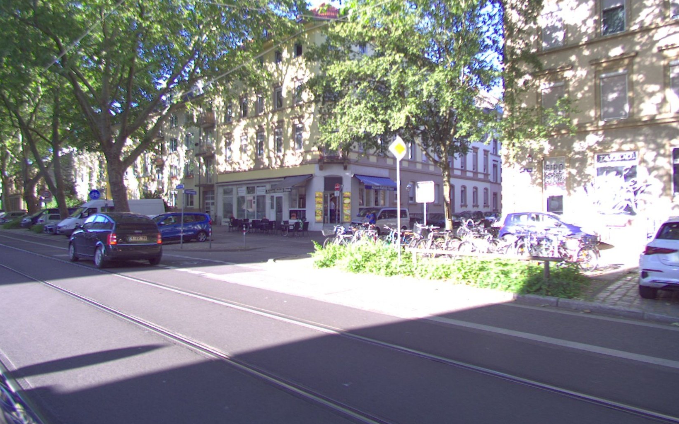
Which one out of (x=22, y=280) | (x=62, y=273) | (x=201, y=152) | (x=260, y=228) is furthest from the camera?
(x=201, y=152)

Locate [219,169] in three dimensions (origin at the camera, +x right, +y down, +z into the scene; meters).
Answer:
(-11.07, -3.85, 38.25)

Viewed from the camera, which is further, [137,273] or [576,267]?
[137,273]

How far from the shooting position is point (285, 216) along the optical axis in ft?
105

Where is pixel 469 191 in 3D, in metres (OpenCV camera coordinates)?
(13.92, -2.20, 44.25)

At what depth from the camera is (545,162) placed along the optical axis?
19.6 meters

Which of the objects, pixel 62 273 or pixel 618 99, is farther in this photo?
pixel 618 99

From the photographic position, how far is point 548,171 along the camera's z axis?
19330mm

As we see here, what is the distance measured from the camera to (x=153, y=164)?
149 ft

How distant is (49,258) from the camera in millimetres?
13684

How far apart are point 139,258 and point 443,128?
18.6 m

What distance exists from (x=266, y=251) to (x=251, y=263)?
5.44 metres

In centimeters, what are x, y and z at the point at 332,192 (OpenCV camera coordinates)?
(-55, -143, 3032)

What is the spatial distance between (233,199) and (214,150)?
5.53 m

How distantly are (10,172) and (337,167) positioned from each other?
55.1 metres

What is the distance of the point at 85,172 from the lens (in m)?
64.0

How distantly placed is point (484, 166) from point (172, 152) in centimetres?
3497

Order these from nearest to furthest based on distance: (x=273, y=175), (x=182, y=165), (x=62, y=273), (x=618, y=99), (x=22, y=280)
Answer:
(x=22, y=280), (x=62, y=273), (x=618, y=99), (x=273, y=175), (x=182, y=165)

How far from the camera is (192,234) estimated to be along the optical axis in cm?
2256

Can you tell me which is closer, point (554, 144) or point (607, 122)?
point (607, 122)

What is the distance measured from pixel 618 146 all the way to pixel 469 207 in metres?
27.1

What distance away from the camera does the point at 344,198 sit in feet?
97.7

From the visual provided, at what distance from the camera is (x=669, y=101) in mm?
16146
